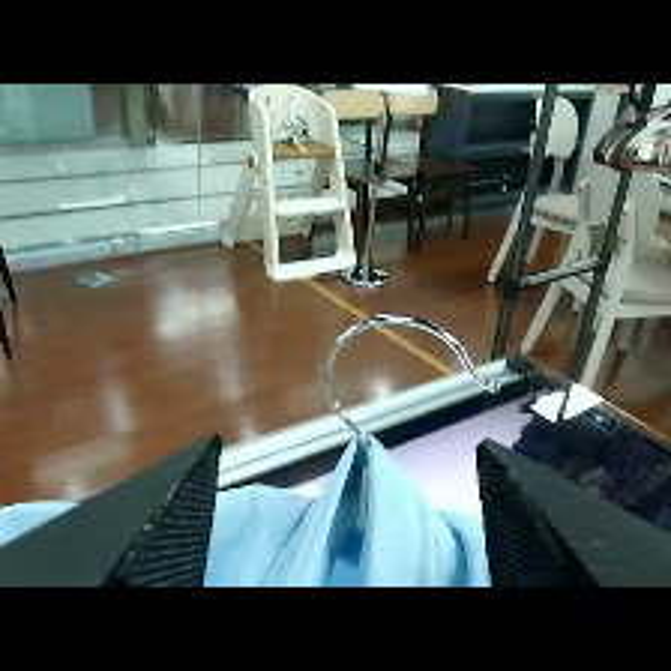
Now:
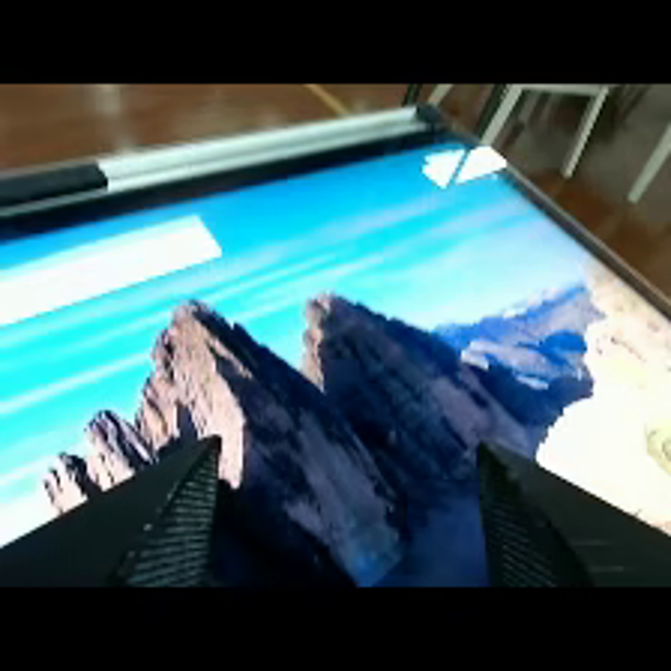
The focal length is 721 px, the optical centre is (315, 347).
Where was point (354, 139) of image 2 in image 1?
[448, 399]
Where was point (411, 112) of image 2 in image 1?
[502, 364]
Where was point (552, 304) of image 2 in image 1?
out of view
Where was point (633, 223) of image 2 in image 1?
out of view
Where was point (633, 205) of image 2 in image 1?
out of view
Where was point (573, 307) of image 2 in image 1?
out of view
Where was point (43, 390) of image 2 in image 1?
out of view
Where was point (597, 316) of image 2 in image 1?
out of view
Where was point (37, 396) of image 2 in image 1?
out of view
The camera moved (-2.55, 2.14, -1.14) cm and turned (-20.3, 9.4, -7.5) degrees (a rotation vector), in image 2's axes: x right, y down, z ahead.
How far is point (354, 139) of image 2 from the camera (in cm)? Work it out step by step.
In image 1: (448, 399)
Lens distortion: small
With the camera's turn undone = (448, 399) rotated by (20.3, -9.4, 7.5) degrees = (339, 149)
Shift in x = 339 − 354 = -15 px
Pixels from centre = 339 − 315 = 24 px
Depth = (focal length × move right − pixels from centre × move ahead) / shift = (721 × (-2.55) − 24 × (-1.14)) / (-15) = (-1838.55 − (-27.36)) / (-15) = -1811.19 / (-15) = 120.7 cm
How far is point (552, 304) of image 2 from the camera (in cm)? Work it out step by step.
In image 1: out of view, so can't triangulate
Estimated depth ≈ 104.4 cm
